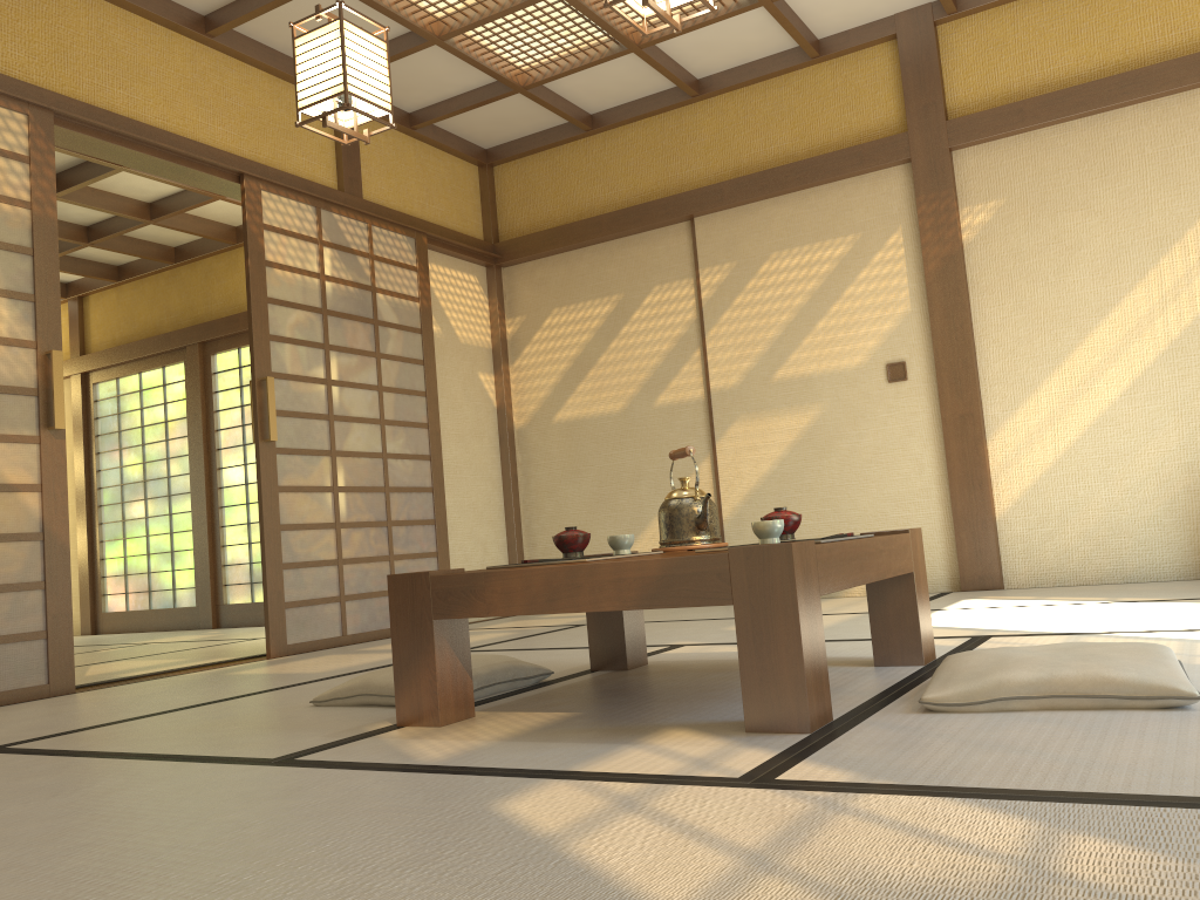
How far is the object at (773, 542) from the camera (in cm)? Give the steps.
Edge pixels: (686, 550), (873, 534)
True size ~ 44.6 cm
Size in the image = sqrt((873 - 686)**2 + (550 - 534)**2) = 188 px
Focal length ~ 1040 px
Distance = focal length * true size / size in the image = 1040 * 44.6 / 188 = 246.7 cm
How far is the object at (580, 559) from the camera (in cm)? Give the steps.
Edge pixels: (486, 567), (663, 552)
True size ~ 46.5 cm
Size in the image = sqrt((663 - 486)**2 + (567 - 552)**2) = 178 px
Distance = focal length * true size / size in the image = 1040 * 46.5 / 178 = 271.7 cm
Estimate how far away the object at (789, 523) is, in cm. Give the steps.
Edge pixels: (769, 512), (794, 537)
True size ~ 8.6 cm
Size in the image = sqrt((794 - 769)**2 + (537 - 512)**2) = 35 px
Distance = focal length * true size / size in the image = 1040 * 8.6 / 35 = 255.5 cm
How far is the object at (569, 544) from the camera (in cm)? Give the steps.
Edge pixels: (552, 539), (590, 539)
True size ~ 9.9 cm
Size in the image = 590 - 552 = 38 px
Distance = focal length * true size / size in the image = 1040 * 9.9 / 38 = 270.9 cm
